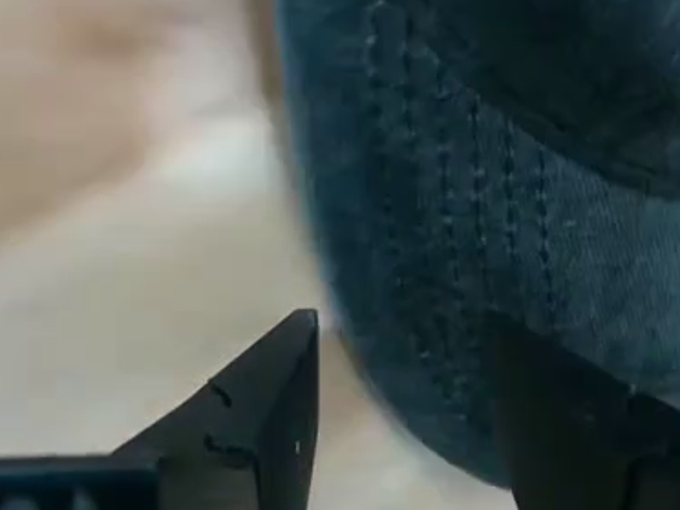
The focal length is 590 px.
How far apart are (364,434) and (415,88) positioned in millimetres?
97

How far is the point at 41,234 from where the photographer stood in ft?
0.349

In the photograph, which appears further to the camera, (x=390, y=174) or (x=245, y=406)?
(x=390, y=174)

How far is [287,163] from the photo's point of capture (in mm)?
133

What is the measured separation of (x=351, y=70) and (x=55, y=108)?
0.061 meters

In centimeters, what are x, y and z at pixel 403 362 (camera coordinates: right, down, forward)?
(1.7, 2.9, 16.2)

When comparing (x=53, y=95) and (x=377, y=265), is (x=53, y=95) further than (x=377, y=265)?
No

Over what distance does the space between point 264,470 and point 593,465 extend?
3.8 cm

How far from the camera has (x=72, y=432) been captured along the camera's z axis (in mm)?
121

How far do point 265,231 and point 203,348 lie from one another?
2.9cm

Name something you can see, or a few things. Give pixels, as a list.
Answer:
- stitched brim (496, 267)

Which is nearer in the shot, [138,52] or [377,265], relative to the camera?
[138,52]

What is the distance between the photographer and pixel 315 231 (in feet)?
0.466

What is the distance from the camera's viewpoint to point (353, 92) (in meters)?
0.132

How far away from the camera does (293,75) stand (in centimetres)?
12.7

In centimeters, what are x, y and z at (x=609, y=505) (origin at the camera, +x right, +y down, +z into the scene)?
(3.0, 2.8, 6.5)

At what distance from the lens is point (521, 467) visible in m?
0.088

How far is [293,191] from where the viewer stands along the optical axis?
0.445 feet
